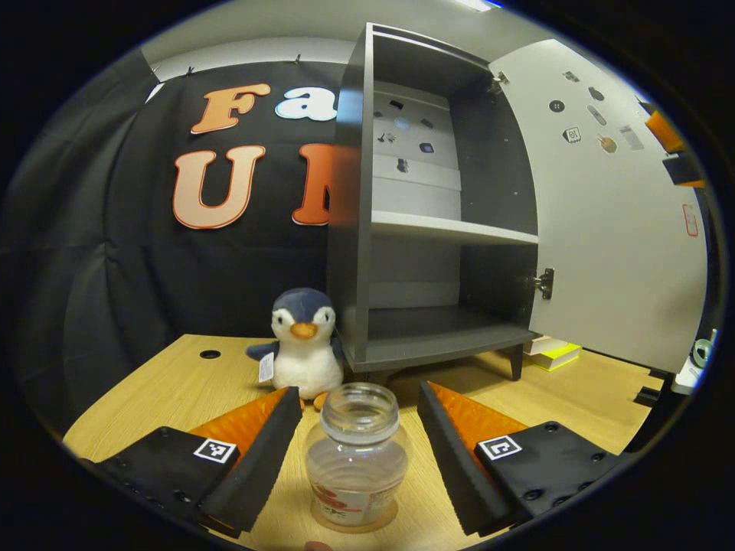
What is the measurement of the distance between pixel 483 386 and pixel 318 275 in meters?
0.53

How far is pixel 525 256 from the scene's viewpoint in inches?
16.03

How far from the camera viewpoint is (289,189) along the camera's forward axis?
0.64 m

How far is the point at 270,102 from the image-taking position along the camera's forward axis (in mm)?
614

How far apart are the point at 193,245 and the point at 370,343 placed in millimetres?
609

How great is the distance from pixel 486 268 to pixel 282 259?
0.53 m

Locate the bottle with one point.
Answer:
(357, 459)

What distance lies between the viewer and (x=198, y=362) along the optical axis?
1.433 ft

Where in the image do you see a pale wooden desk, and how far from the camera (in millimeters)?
(188, 383), 342 millimeters

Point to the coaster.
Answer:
(383, 519)

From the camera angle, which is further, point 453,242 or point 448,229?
point 453,242

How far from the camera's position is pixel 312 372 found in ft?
1.14

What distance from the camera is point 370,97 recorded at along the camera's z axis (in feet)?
0.83

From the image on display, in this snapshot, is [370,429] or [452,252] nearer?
[370,429]

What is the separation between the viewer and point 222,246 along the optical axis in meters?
0.61

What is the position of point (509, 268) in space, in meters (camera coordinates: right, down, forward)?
(0.298, -0.016, 0.451)

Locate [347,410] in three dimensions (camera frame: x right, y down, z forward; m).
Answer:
(-0.008, 0.072, 0.099)

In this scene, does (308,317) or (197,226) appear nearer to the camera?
(308,317)

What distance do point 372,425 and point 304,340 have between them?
26.0 centimetres

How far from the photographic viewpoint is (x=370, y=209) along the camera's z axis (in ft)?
0.88
